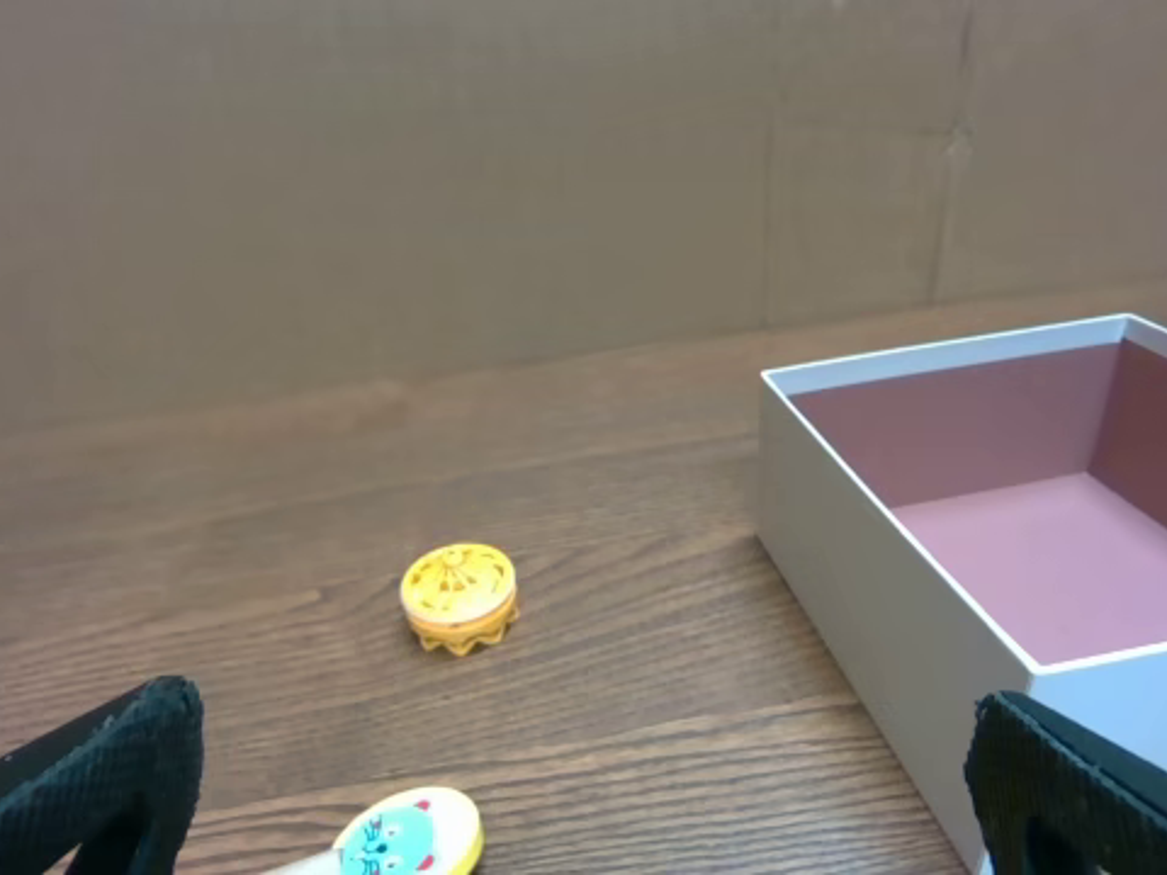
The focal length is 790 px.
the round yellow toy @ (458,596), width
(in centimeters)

5

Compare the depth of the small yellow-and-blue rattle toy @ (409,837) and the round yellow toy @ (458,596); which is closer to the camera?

small yellow-and-blue rattle toy

